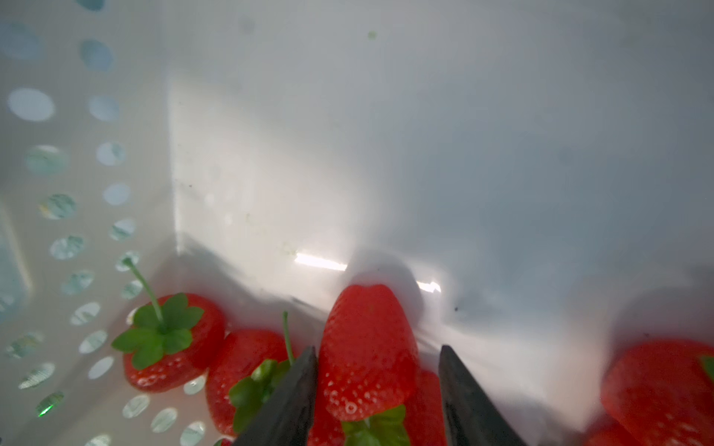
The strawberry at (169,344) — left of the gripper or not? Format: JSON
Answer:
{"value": true}
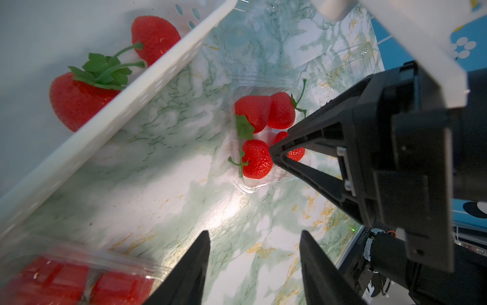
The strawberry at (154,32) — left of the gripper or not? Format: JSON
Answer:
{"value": true}
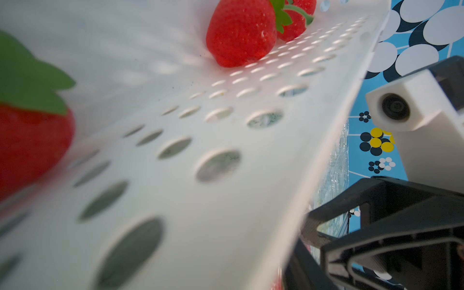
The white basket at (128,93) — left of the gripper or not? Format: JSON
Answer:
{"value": true}
